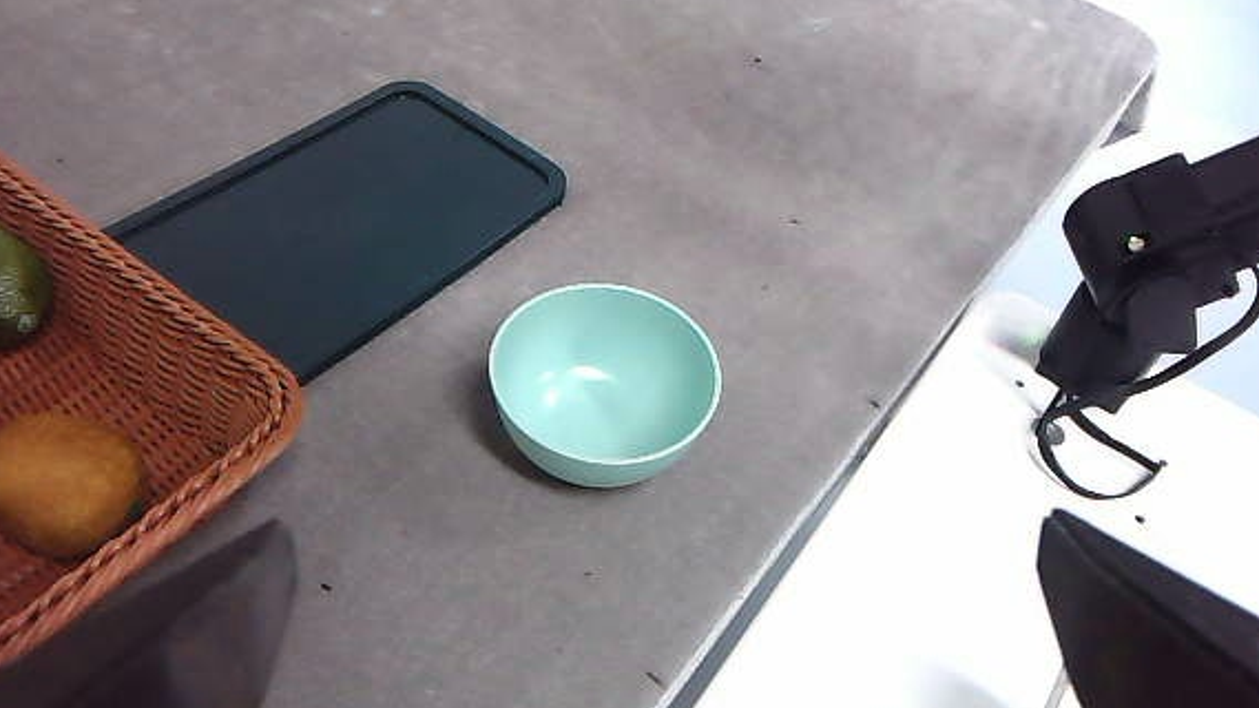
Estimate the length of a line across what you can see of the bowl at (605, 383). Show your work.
Real size ~ 11.4 cm
Opposite edges: (605, 284), (605, 487)
Size in the image = 487 - 284 = 203 px
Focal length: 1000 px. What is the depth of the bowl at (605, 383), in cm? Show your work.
Distance = focal length * real size / size in the image = 1000 * 11.4 / 203 = 56.2 cm
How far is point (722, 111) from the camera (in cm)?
78.6
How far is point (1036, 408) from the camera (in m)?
0.63
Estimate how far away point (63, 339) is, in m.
0.53
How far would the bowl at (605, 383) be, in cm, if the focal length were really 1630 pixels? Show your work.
Distance = focal length * real size / size in the image = 1630 * 11.4 / 203 = 91.5 cm
